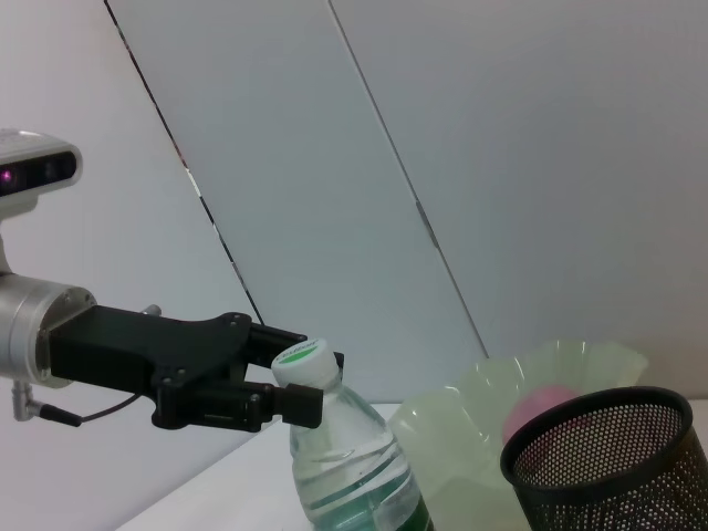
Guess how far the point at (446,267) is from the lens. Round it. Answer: around 61 cm
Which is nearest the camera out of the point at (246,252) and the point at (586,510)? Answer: the point at (586,510)
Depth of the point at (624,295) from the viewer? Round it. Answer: around 49 cm
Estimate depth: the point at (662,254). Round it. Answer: around 45 cm
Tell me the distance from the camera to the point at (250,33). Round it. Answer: around 68 cm
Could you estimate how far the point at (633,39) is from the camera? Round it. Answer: around 41 cm
